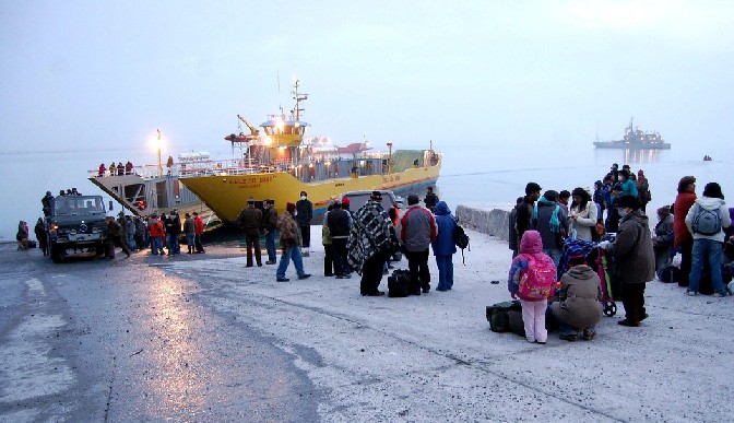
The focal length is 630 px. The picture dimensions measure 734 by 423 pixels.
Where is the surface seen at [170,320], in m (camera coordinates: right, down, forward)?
(-2.42, 1.35, 7.73)

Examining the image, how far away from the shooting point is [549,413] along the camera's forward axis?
4371mm

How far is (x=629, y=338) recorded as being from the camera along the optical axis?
620cm

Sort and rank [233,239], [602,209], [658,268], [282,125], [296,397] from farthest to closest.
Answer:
1. [282,125]
2. [233,239]
3. [602,209]
4. [658,268]
5. [296,397]

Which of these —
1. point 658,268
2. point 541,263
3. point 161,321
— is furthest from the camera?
point 658,268

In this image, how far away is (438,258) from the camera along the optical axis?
29.9 feet

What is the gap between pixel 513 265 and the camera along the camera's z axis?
620 centimetres

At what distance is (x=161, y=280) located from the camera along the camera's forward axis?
1195 cm

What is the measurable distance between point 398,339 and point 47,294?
24.8ft

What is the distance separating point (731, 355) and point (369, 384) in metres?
3.27

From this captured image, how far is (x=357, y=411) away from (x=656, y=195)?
135ft

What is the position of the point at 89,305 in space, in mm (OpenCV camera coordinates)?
(-4139, 1399, 9344)

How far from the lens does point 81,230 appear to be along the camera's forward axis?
1764 centimetres

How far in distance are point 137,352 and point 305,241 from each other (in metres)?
8.56

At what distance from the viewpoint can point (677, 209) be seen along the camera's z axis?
8.07 metres

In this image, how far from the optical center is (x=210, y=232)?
34.0 metres

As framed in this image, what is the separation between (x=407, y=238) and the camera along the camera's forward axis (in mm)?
8781

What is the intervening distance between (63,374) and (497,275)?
6742mm

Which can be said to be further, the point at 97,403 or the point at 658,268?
the point at 658,268

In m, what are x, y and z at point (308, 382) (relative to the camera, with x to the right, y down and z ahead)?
(-0.48, 1.40, 5.16)

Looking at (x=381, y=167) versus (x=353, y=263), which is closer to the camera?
(x=353, y=263)

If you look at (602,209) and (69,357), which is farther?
(602,209)

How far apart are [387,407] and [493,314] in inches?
92.9
